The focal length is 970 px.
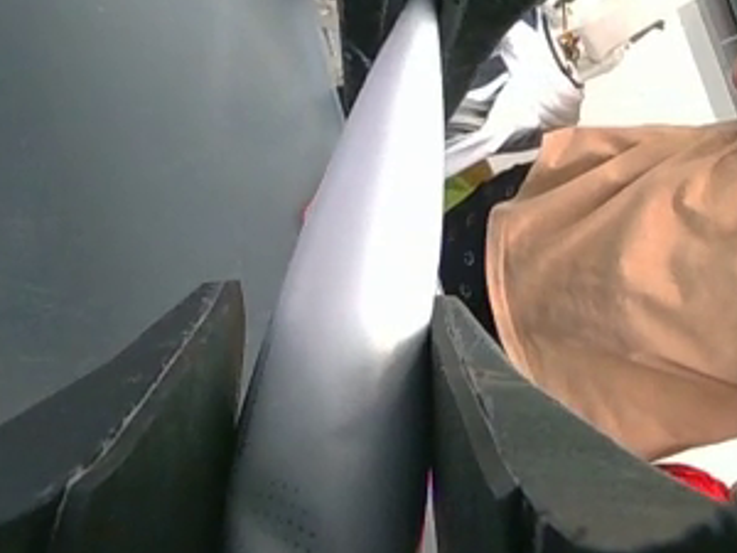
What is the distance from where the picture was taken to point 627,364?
1.044 meters

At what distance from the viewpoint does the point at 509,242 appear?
105.4 cm

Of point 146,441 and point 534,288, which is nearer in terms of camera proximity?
point 146,441

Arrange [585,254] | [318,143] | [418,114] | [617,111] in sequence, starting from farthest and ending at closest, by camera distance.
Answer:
[617,111] > [585,254] > [318,143] > [418,114]

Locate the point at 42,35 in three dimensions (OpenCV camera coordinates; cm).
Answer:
(-17.7, -13.1, 51.3)

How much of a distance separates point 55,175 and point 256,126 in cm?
19.2

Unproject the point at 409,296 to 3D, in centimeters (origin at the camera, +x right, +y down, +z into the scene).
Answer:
(0.5, 0.2, 12.3)

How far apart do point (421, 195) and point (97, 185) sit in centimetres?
42.2

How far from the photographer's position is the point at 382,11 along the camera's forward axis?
13.5 cm

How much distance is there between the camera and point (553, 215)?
3.379 feet

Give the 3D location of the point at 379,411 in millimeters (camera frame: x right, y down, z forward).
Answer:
(1, 16, 117)

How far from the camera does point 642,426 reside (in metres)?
1.068

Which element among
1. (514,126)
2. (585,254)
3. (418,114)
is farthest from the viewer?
(585,254)

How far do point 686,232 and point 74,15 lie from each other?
2.135 ft

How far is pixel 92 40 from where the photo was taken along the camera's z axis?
0.544 m

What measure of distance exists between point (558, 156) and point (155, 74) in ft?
1.770

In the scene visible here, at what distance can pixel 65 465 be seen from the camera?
0.076 meters

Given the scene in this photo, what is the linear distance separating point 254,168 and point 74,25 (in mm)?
157

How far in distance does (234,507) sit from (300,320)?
2.3 centimetres

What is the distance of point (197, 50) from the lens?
625 mm

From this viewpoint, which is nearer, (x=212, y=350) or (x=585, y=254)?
(x=212, y=350)

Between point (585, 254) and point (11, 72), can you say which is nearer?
point (11, 72)

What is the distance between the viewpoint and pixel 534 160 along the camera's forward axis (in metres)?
1.033
